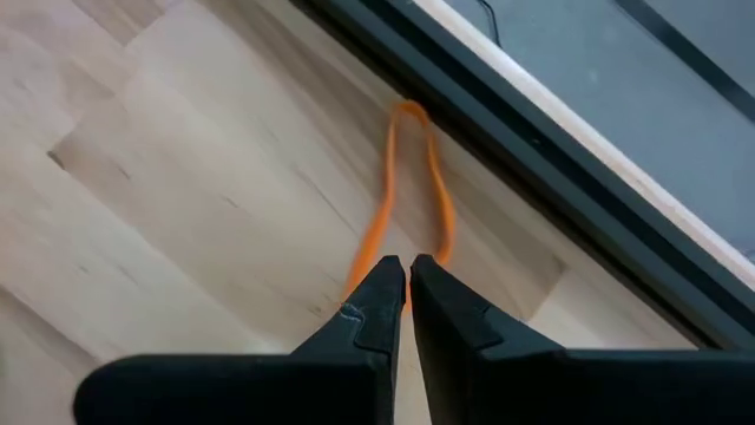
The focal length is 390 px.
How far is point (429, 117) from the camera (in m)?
0.143
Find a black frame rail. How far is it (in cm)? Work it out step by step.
Position in the image: (386, 30)
Opposite edges: (512, 186), (561, 128)
Size in the image = sqrt((561 - 512)**2 + (186 - 128)**2) = 76 px
Physical size ~ 2.6 cm
Distance from the camera = focal length * physical size / size in the image = 390 * 2.6 / 76 = 13.3 cm
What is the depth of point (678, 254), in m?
0.132
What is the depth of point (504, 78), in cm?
13.3
